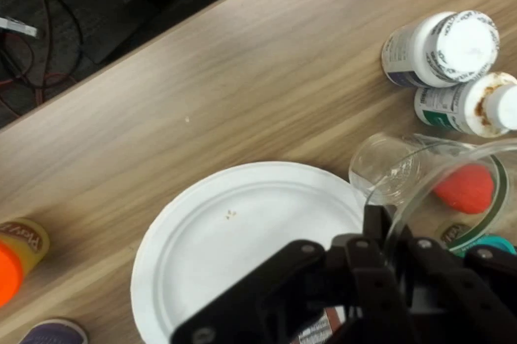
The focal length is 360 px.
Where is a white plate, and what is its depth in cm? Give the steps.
Pixel: (264, 205)
Endpoints: (131, 301), (330, 173)
Apparent size = √((330 − 131)² + (301 − 173)²) = 237 px
Physical size ≈ 18.4 cm
Distance = focal length × physical size / apparent size = 360 × 18.4 / 237 = 27.9 cm
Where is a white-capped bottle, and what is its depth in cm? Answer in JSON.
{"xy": [439, 52], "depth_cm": 20.8}
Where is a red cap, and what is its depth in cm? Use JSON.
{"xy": [9, 274], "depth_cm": 23.0}
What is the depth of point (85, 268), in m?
0.292
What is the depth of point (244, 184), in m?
0.277
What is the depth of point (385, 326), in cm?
8.1
